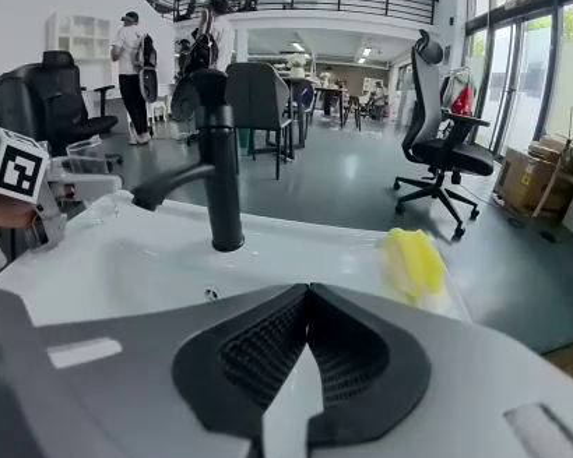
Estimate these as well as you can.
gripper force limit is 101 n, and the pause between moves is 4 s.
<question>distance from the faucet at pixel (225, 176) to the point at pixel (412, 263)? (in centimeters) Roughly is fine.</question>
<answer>roughly 23 centimetres</answer>
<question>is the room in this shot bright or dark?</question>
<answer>bright, with daylight coming in</answer>
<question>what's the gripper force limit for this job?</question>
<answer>101 n</answer>
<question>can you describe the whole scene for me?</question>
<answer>a gripper with dark, textured fingers points at a white sink with a black faucet, and something yellow sits on the right side of the rim. behind it is an open office with a grey floor, desk chairs, tables and a cardboard box near tall windows. a couple of people are standing toward the back left.</answer>
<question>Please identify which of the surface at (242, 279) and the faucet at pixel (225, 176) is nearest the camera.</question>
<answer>the faucet at pixel (225, 176)</answer>
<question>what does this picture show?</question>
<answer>a gripper's view of a white sink with a black faucet, set in a bright open office with chairs and people in the background.</answer>
